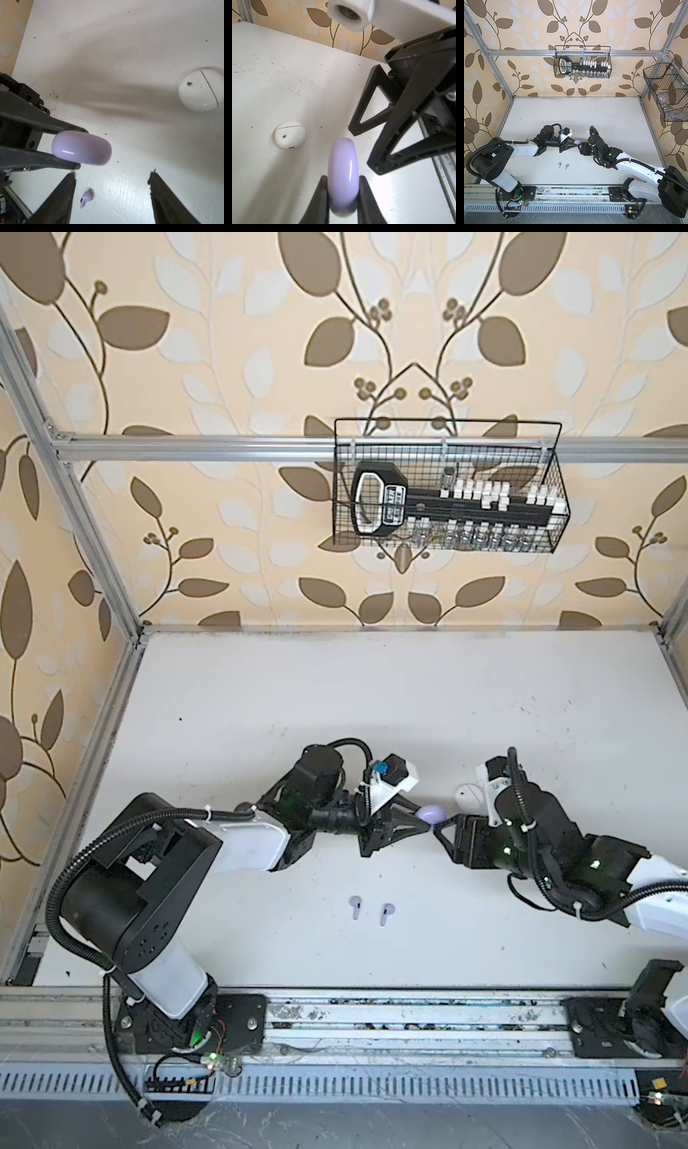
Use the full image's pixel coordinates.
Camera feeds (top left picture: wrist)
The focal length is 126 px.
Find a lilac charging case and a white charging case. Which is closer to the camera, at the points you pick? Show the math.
Lilac charging case: pixel (81, 150), depth ≈ 9.3 cm
White charging case: pixel (202, 90), depth ≈ 14.9 cm
Depths: 9.3 < 14.9
Answer: lilac charging case
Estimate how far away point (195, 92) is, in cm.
15.3
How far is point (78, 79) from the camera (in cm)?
29.9
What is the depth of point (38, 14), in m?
0.50
